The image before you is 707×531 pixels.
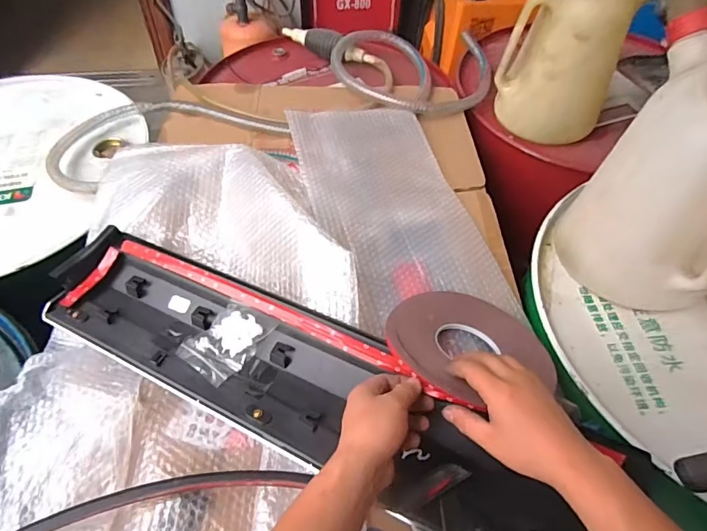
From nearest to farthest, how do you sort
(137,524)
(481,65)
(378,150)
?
1. (137,524)
2. (378,150)
3. (481,65)

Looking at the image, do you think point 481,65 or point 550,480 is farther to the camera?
point 481,65

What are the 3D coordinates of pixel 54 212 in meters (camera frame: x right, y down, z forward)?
(-0.500, -0.088, 0.749)

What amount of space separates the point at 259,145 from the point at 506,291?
50.8 centimetres

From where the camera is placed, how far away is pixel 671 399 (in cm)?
55.5

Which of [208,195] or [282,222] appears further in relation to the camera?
[208,195]

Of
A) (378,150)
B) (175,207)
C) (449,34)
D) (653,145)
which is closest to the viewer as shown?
(653,145)

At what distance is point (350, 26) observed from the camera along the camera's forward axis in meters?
1.865

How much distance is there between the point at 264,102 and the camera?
94.6cm

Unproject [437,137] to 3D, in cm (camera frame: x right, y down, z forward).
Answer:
(15.1, -23.4, 87.0)

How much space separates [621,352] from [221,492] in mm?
502

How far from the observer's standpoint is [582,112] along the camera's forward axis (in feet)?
2.893

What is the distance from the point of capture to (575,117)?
88.2 cm

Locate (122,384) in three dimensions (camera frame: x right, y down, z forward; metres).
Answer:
(-0.276, 0.142, 0.537)

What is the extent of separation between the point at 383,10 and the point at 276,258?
1542 millimetres

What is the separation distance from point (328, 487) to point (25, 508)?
0.346 metres

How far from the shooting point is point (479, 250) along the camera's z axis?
69.8cm

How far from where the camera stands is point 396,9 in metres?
1.809

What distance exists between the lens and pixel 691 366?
0.582 m

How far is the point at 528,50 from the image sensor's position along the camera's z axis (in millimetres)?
879

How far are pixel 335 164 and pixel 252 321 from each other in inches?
12.57

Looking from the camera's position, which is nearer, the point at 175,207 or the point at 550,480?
the point at 550,480

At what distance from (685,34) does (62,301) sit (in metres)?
0.822
